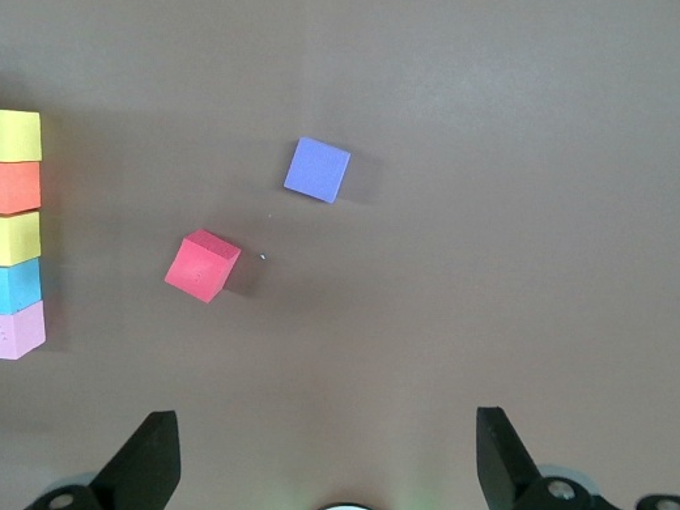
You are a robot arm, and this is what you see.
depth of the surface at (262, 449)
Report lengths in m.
Around 0.731 m.
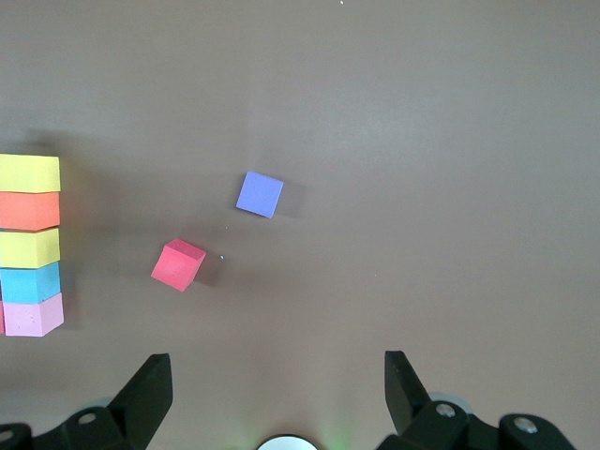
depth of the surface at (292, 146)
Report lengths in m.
Around 0.628 m.
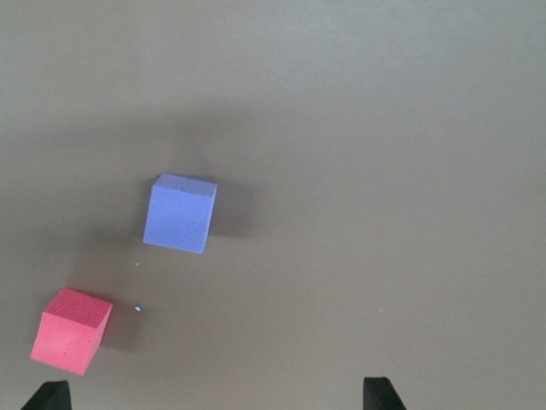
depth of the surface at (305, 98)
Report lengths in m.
Around 0.511 m.
